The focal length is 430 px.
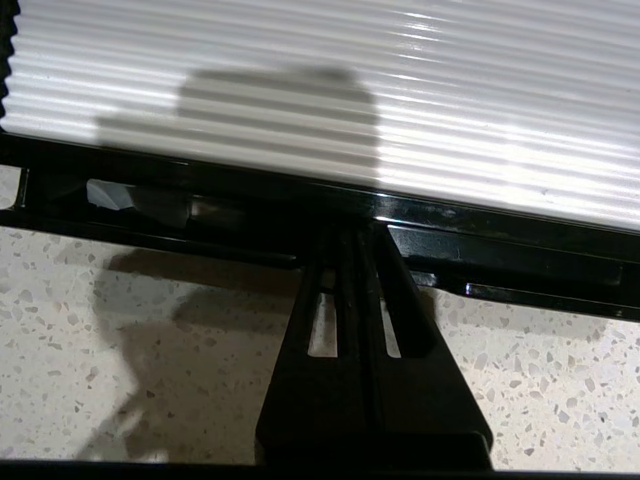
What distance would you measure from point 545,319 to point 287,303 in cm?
10.6

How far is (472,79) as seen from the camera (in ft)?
0.354

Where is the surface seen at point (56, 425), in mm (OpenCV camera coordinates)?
(-112, 79, 180)

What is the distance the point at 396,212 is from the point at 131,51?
7.6 centimetres

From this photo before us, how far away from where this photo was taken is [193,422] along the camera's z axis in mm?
177

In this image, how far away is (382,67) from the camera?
10.7 cm

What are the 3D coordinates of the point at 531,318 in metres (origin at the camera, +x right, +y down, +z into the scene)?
(0.087, 0.032, 0.179)

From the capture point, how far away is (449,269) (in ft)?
0.415

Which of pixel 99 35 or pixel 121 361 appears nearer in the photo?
pixel 99 35

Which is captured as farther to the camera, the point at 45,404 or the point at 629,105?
the point at 45,404

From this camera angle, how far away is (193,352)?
17.6 centimetres

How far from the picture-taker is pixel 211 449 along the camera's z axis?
0.177 metres

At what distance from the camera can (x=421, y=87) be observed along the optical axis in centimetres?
10.7

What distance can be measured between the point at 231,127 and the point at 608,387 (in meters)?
0.184

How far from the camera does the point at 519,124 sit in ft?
0.357

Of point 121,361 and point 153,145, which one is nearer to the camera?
point 153,145

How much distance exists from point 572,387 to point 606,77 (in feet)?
0.427
